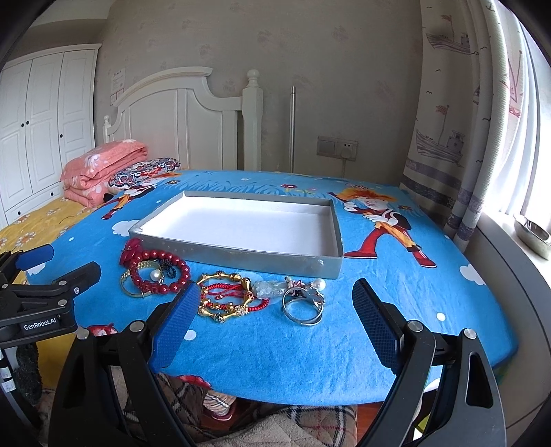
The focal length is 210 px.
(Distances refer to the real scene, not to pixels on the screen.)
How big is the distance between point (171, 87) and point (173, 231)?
1094mm

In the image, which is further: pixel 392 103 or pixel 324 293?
pixel 392 103

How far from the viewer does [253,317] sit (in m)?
0.19

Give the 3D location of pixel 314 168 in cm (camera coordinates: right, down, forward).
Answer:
(16.8, -26.5, 92.2)

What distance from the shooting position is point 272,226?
0.33m

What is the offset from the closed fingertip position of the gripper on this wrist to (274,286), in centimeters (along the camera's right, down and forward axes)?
(-0.3, 2.2, 7.7)

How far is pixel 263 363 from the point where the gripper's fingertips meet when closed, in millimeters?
75

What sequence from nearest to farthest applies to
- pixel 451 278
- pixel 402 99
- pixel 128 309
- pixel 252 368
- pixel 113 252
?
pixel 252 368 → pixel 128 309 → pixel 451 278 → pixel 113 252 → pixel 402 99

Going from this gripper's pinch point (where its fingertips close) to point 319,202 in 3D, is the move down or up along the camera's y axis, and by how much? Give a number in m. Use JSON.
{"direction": "up", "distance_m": 0.081}

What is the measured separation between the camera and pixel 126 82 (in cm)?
105.3

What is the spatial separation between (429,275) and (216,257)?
0.922 feet

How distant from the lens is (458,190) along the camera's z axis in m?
0.43

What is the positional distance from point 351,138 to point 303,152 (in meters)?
0.22

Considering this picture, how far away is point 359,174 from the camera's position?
860 mm

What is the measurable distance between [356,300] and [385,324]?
0.03 meters

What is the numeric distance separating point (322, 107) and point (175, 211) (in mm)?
745

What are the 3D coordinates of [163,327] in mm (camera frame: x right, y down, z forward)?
(-45, 40, 68)

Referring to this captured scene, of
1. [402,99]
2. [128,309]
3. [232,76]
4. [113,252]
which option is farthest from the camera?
[232,76]

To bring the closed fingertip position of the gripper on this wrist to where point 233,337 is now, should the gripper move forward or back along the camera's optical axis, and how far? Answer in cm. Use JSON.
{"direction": "forward", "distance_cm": 3.7}

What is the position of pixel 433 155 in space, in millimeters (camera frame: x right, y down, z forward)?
(447, -205, 460)

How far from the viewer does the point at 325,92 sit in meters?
0.75

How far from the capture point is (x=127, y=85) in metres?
1.06

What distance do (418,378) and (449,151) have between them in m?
0.64

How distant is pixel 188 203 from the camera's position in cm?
39.4

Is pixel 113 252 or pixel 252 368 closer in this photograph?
pixel 252 368

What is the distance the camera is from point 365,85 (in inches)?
26.56

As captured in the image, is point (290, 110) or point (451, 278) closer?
point (451, 278)
